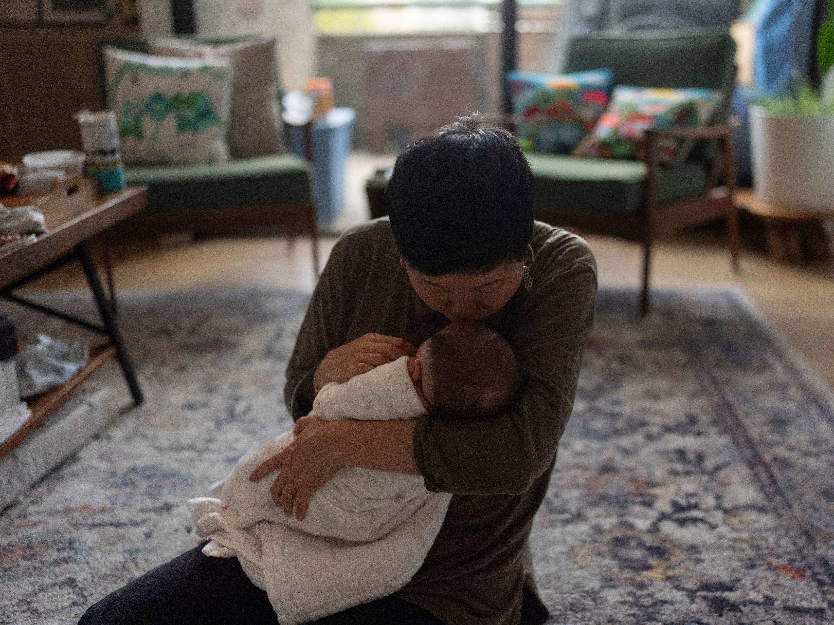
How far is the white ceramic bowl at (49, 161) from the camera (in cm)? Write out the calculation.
Edge pixels: (23, 156), (84, 163)
Actual size ≈ 18.3 cm
Apparent size = √((84 − 23)² + (163 − 156)²) = 61 px
Focal length ≈ 820 px
Distance = focal length × actual size ÷ apparent size = 820 × 18.3 ÷ 61 = 246.0 cm
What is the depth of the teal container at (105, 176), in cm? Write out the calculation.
Edge pixels: (84, 175), (125, 175)
Actual size ≈ 11.7 cm
Apparent size = 125 − 84 = 41 px
Distance = focal length × actual size ÷ apparent size = 820 × 11.7 ÷ 41 = 234.0 cm
